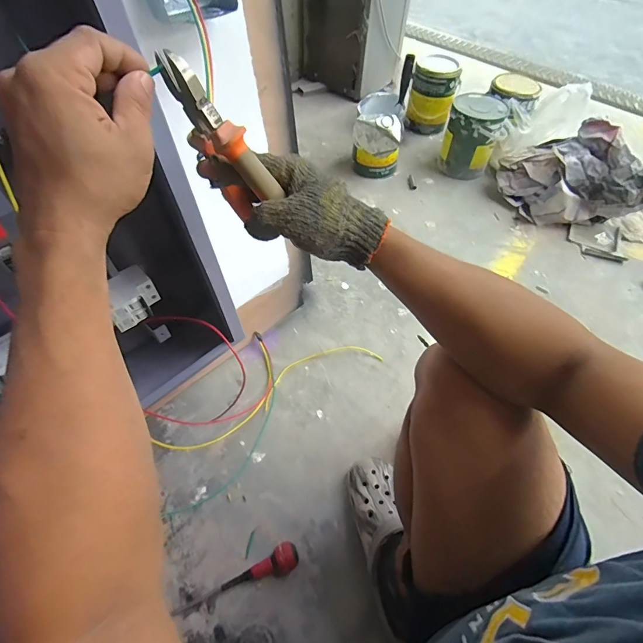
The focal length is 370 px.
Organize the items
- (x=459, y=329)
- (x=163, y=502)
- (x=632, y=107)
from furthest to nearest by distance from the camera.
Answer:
(x=632, y=107) > (x=163, y=502) > (x=459, y=329)

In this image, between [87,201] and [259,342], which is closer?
[87,201]

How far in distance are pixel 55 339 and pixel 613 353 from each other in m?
0.39

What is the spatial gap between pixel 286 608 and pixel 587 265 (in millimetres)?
1110

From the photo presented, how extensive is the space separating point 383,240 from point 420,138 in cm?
130.9

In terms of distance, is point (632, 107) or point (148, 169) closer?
point (148, 169)

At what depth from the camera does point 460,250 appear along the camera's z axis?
1082 millimetres

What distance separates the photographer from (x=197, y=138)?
0.30m

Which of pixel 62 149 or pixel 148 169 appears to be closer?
pixel 62 149

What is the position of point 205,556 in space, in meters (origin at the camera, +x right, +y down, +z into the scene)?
(-0.192, 0.389, 0.618)

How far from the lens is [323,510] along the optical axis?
0.67 metres

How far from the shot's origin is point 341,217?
310 mm

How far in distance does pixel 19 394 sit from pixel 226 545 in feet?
1.79

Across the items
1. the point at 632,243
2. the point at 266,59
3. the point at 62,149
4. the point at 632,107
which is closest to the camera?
the point at 62,149

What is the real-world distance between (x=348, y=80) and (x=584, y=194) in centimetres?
101.6

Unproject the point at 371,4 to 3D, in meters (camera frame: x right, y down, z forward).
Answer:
(0.176, -1.118, 1.318)

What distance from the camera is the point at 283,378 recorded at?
2.661ft

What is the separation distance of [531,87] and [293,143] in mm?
994

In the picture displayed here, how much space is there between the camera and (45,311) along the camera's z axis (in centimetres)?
20.4

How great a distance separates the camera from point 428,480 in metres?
0.38

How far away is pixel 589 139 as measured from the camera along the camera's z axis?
1.06 m

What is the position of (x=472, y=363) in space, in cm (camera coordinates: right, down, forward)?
(14.1, 3.9, 34.8)

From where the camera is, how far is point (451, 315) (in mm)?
332
